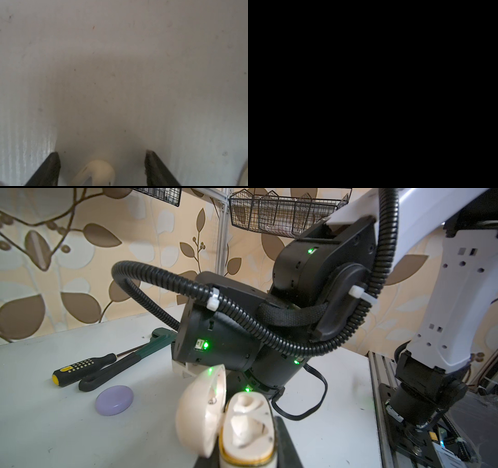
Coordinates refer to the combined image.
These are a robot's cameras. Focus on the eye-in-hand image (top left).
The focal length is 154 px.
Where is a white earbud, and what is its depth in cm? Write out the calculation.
Location: (94, 176)
Endpoints: (74, 176), (115, 178)
Size in the image = √((115 − 74)² + (178 − 176)²) = 41 px
True size ≈ 2.6 cm
Distance = focal length × true size ÷ size in the image = 154 × 2.6 ÷ 41 = 9.8 cm
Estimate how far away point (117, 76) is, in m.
0.094
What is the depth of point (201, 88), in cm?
9.6
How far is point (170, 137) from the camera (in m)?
0.099
